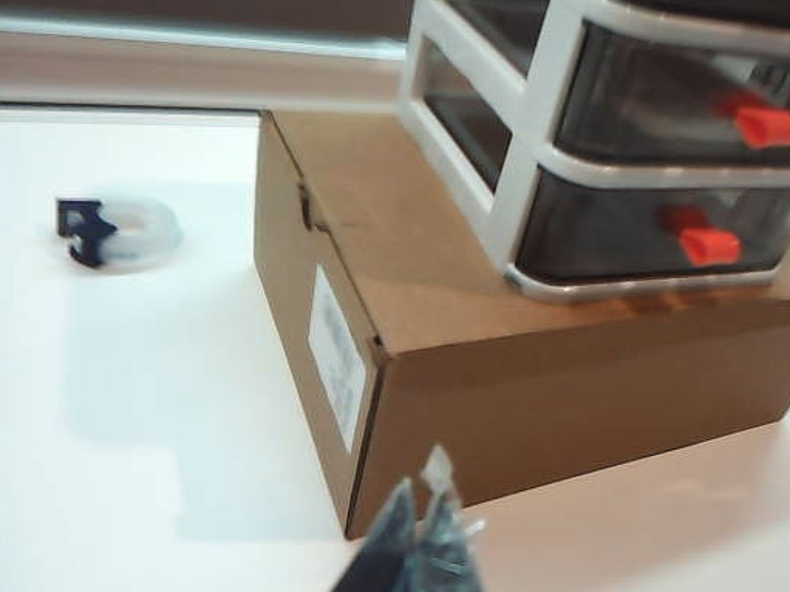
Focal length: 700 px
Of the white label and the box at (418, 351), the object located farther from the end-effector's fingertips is the white label.
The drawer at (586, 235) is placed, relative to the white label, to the right in this shot.
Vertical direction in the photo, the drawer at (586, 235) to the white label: down.
